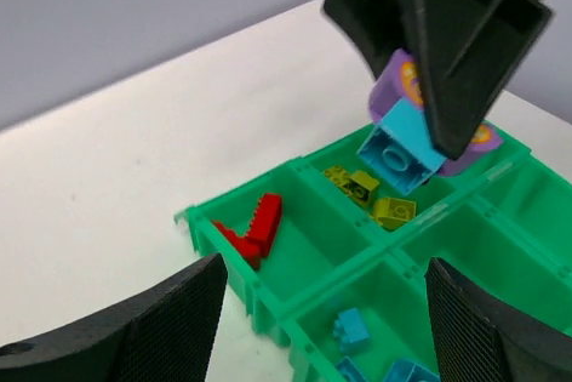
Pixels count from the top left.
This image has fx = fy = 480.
**Question:** Someone faces the lens and wants the blue lego at (399, 152). Starting from the red lego at (267, 216), which way should they reach, their left or right?
**Answer:** left

**Question:** If this photo were flipped vertically, which side of the red lego at (267, 216) would the blue lego at (399, 152) appear on, right or left?
**Answer:** right

**Question:** Moving your eyes upward from the bottom of the picture, which do you hit first: the blue lego at (399, 152) or the red lego at (267, 216)?
**Answer:** the red lego

**Question:** Would the lens need a shorter focus distance for the red lego at (267, 216) than for the blue lego at (399, 152)?
**Answer:** no

**Question:** If the camera may only move in a straight line, which of the blue lego at (399, 152) or the red lego at (267, 216) is the longer trip to bump?
**Answer:** the red lego

